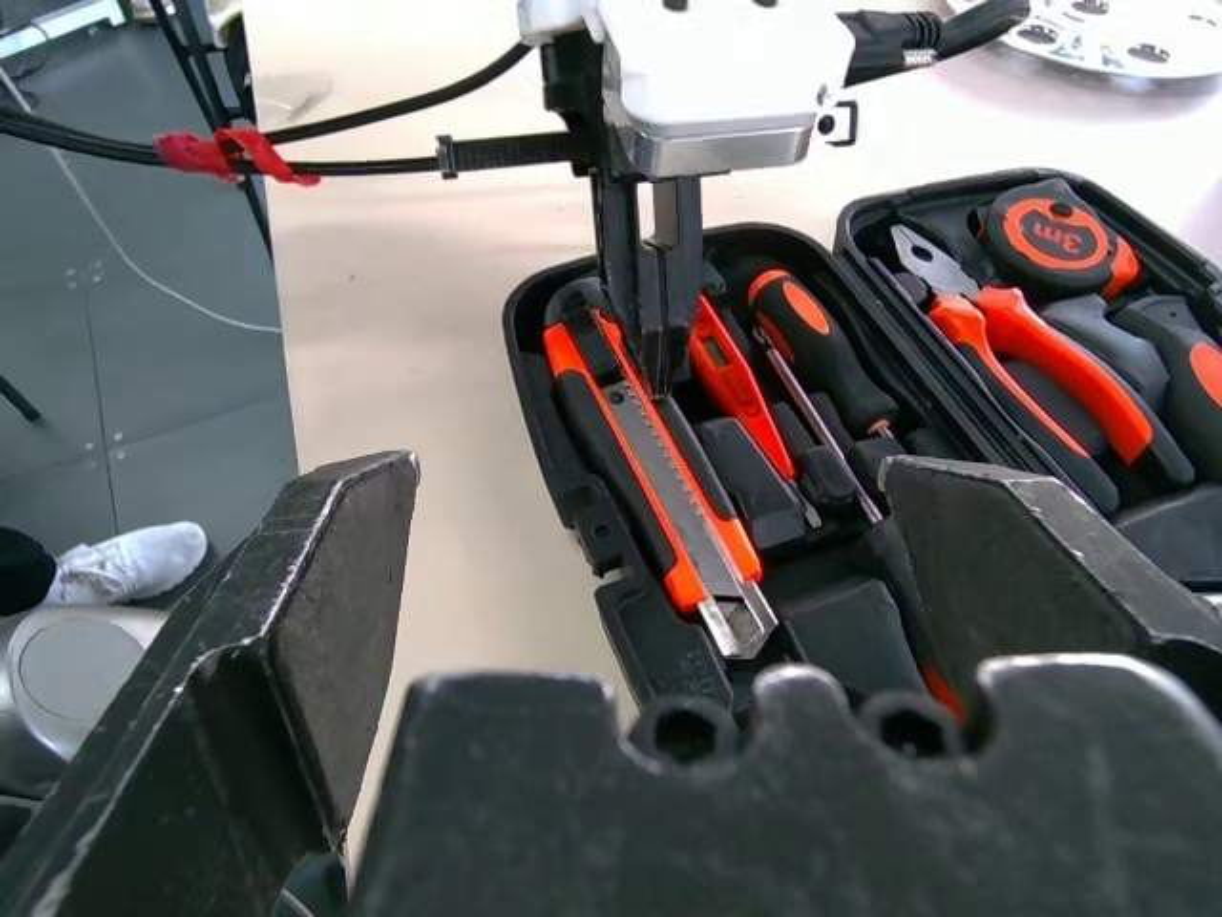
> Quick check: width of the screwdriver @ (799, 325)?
2.3 centimeters.
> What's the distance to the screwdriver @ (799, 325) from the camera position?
29.2 centimeters.
